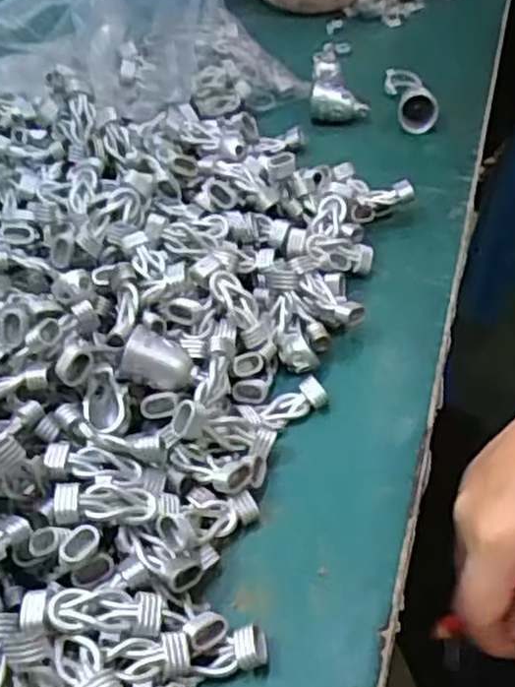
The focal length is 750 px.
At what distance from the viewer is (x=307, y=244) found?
401 mm

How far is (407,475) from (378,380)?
2.32 inches

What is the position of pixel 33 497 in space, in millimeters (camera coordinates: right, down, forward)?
(-87, 60, 294)

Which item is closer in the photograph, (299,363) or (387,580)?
(387,580)

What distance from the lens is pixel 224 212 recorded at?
1.329 ft

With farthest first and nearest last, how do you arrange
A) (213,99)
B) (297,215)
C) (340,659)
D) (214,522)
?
(213,99) > (297,215) > (214,522) > (340,659)

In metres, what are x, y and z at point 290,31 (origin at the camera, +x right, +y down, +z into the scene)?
(0.029, -0.250, 0.651)

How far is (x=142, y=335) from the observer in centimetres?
32.8

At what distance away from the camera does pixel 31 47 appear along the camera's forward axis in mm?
574

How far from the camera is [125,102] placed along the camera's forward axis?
0.51m

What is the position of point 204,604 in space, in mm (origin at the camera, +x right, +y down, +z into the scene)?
(-20, 98, 275)

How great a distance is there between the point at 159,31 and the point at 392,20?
199 mm

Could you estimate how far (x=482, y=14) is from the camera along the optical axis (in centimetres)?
62.4

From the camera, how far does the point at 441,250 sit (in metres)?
0.42

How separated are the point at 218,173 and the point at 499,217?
0.90 m

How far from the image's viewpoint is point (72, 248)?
0.39 meters

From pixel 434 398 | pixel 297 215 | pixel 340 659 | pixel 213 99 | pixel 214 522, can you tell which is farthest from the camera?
pixel 213 99

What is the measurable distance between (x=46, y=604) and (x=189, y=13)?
0.42 meters

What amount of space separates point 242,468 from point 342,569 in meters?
0.06

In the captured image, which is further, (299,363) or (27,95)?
(27,95)

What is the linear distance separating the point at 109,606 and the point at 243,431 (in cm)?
9.8

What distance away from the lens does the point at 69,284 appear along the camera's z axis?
1.153 ft

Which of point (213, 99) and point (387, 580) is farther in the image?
point (213, 99)
